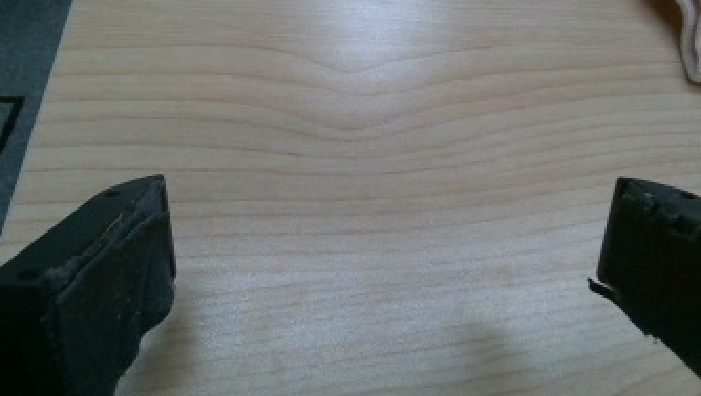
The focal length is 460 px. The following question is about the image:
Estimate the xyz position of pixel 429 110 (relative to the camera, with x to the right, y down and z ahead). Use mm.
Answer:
(26, -29, 149)

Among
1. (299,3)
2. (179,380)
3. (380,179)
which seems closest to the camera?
(179,380)

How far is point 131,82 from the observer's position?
0.136 metres

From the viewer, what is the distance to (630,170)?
0.148 meters

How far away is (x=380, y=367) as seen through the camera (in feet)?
0.341

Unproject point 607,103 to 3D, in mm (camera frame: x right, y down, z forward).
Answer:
(92, -34, 164)

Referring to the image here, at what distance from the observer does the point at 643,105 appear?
0.166 m

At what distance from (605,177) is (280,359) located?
11.4 cm

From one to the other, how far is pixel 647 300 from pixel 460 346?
0.137ft

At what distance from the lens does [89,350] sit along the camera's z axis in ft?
0.208

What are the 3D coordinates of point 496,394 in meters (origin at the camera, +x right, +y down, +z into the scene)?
(0.033, 0.045, 0.105)

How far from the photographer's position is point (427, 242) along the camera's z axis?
4.83 inches

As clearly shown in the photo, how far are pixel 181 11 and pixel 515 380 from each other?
153 millimetres

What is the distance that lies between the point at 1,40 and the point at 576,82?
4.610ft

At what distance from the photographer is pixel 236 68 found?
0.477 feet

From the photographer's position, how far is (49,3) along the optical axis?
1217 mm

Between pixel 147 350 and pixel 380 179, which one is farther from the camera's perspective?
pixel 380 179

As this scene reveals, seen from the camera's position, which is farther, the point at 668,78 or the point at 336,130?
the point at 668,78

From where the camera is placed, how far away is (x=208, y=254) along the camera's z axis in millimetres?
112

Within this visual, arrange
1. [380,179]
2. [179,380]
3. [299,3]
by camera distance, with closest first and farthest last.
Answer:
[179,380] → [380,179] → [299,3]

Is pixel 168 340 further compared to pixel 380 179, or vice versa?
pixel 380 179

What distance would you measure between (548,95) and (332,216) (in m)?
0.094
